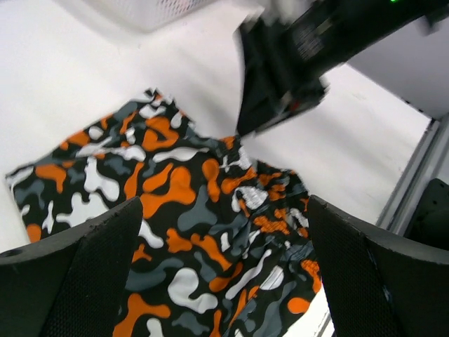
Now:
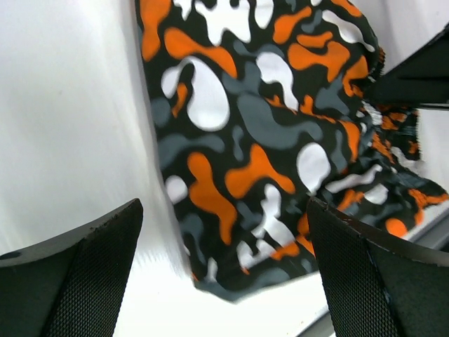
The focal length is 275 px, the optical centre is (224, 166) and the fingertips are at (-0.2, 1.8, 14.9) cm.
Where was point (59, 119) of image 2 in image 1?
out of view
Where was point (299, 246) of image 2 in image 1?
out of view
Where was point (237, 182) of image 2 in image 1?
[122, 333]
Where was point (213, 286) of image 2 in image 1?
out of view
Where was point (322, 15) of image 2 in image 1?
[154, 161]
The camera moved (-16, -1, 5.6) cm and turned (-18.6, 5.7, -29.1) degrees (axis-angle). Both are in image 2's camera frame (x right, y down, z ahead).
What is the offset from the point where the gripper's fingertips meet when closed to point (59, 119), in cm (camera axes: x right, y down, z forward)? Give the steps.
Match in image 1: out of view, so can't triangulate
Depth by eye ≈ 18.7 cm
Right of the camera = (x - centre x) × depth / focal length = (59 - 224) × 18.7 / 275 = -11.2 cm
Down from the camera = (y - centre y) × depth / focal length = (119 - 166) × 18.7 / 275 = -3.2 cm
From the fingertips = (right, down, depth) - fingertips = (-11.2, -3.2, 18.7) - (-0.2, 1.8, 14.9) = (-11.0, -5.0, 3.8) cm
If I closed now, would that point be between the fingertips? no
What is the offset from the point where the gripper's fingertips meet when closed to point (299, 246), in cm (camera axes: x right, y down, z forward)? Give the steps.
Match in image 1: out of view, so can't triangulate
Depth by eye ≈ 19.7 cm
Right of the camera = (x - centre x) × depth / focal length = (299 - 224) × 19.7 / 275 = 5.4 cm
Down from the camera = (y - centre y) × depth / focal length = (246 - 166) × 19.7 / 275 = 5.7 cm
From the fingertips = (right, down, depth) - fingertips = (5.4, 5.7, 19.7) - (-0.2, 1.8, 14.9) = (5.6, 3.9, 4.8) cm
If I closed now, would that point be between the fingertips? no
